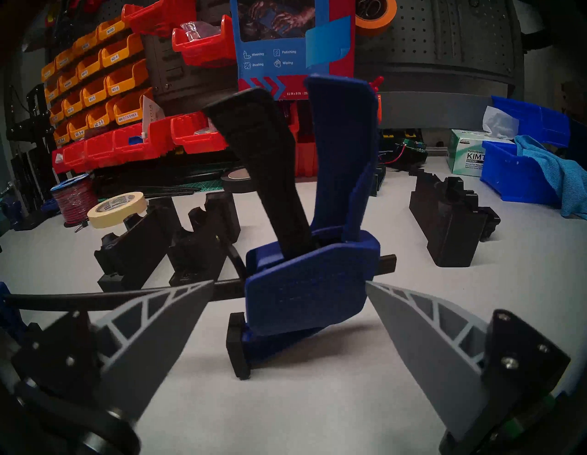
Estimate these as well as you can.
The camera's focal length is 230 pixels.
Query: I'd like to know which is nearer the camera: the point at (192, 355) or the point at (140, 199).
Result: The point at (192, 355).
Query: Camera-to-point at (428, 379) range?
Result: 64 mm.
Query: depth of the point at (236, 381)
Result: 137 mm.
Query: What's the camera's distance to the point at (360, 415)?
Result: 112 mm.
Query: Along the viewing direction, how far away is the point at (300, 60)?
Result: 306 mm.
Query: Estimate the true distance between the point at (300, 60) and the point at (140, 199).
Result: 379 mm.
